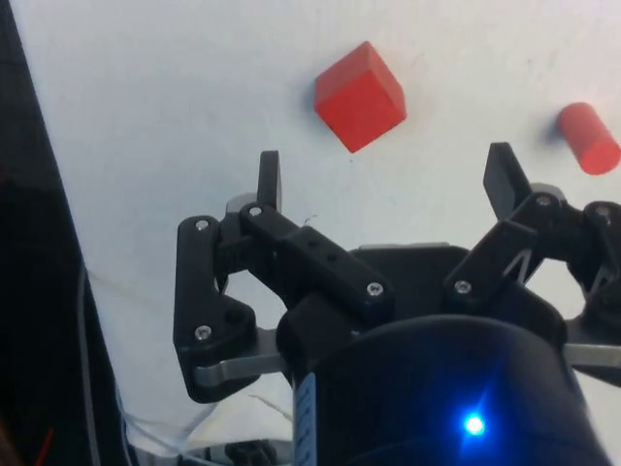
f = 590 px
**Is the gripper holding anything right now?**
No, its fingers are open and nothing is held between them.

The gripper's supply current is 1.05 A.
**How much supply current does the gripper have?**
The gripper's supply current is 1.05 A.

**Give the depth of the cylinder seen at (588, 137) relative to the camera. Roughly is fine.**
43 centimetres

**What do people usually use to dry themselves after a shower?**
A towel

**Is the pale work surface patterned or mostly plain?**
Mostly plain

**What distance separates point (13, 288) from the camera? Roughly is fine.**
128 centimetres

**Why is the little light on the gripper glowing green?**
The light on the gripper is actually glowing blue, not green.

